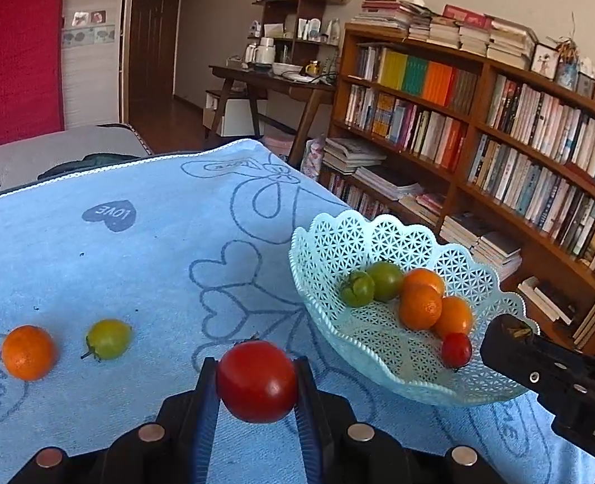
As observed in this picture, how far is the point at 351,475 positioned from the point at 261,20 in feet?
9.638

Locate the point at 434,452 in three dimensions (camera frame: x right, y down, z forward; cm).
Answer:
(9.3, 13.0, 17.9)

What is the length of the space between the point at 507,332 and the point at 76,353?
0.897ft

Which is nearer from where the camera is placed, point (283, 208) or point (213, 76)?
point (283, 208)

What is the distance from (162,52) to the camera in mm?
4462

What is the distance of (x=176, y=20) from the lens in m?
4.337

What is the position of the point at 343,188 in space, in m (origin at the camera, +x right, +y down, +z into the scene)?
(0.259, -0.301, 1.912)

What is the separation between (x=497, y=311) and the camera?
10.77 inches

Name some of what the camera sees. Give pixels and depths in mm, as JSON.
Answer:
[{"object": "red tomato", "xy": [257, 382], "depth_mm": 100}, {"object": "blue cloth", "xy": [109, 214], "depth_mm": 350}]

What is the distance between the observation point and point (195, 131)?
3.257 m

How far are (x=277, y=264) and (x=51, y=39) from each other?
9.637 ft

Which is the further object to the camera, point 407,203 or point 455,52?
point 407,203

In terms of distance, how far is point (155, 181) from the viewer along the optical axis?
43.3 cm

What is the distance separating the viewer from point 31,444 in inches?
5.14

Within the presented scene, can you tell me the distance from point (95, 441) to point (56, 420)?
0.104ft

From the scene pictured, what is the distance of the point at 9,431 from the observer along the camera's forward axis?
0.429 feet

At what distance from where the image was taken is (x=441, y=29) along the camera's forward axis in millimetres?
1132

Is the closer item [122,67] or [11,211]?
[11,211]
